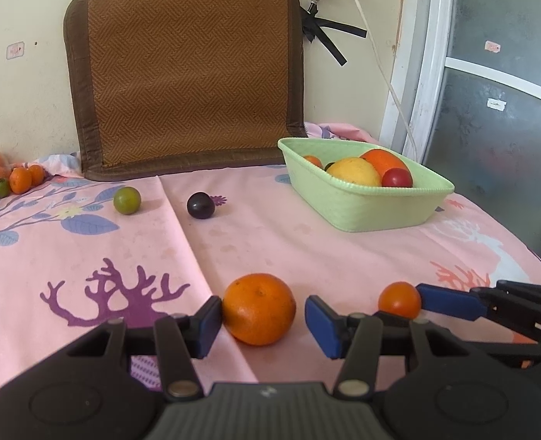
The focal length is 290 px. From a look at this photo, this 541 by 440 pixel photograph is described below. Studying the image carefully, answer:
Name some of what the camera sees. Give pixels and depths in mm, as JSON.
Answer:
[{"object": "woven mat", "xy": [184, 74], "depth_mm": 382}, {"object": "dark plum", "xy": [200, 204], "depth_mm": 250}]

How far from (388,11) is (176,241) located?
2.111ft

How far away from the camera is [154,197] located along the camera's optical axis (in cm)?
28.5

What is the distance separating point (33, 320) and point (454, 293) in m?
0.27

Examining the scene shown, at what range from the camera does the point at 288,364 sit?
0.14 m

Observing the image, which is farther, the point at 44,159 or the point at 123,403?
the point at 44,159

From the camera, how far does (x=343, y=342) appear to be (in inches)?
3.84

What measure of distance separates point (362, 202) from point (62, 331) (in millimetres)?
240

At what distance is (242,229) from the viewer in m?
0.25

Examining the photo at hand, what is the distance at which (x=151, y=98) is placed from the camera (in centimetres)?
37.8

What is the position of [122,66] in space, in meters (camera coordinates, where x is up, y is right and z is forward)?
(0.228, -0.214, 0.338)

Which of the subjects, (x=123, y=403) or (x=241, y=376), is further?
(x=241, y=376)

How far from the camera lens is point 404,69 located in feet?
1.75

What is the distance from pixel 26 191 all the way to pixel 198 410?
41.2 cm

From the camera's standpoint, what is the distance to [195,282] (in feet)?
0.60

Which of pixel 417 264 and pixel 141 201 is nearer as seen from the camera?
pixel 417 264

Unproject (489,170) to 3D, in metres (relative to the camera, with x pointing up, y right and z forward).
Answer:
(0.100, 0.414, 0.425)

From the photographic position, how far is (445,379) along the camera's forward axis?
5.3 cm
